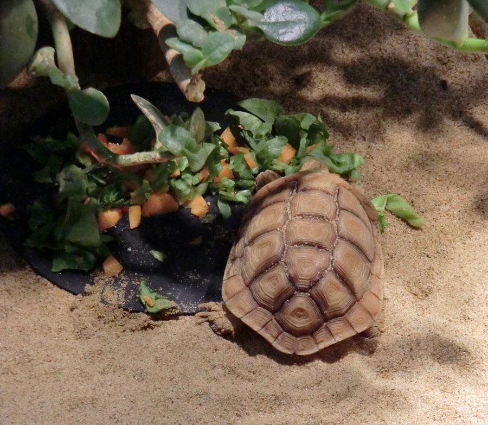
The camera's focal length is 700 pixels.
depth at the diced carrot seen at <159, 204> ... 508 mm
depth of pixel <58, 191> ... 505 mm
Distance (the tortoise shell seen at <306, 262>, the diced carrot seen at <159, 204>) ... 116 mm
